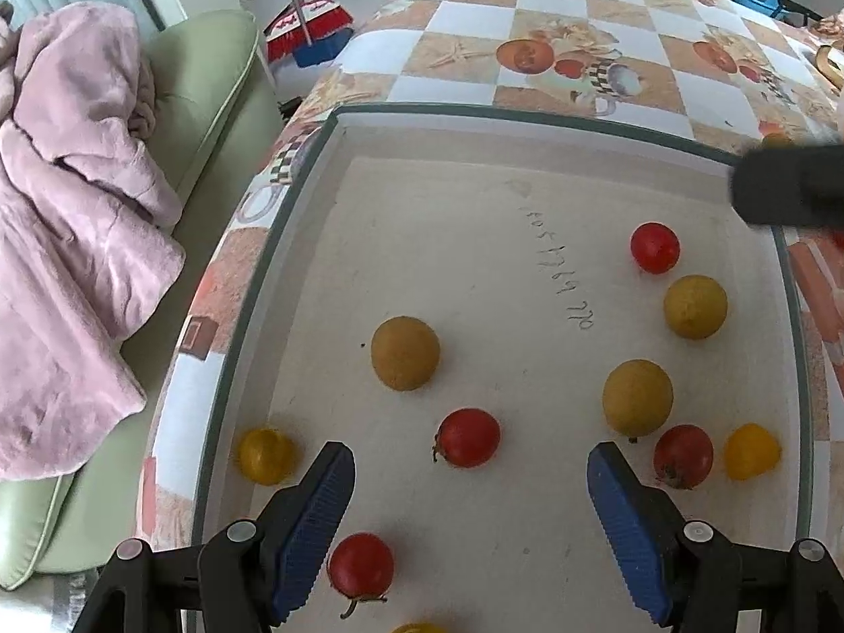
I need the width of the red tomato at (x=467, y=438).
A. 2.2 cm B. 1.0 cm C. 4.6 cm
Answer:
A
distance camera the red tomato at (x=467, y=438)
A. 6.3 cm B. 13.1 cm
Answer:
B
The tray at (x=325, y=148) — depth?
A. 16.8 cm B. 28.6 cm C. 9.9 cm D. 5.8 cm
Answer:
A
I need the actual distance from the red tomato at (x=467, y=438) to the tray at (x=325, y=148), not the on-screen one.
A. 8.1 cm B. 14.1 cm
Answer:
B
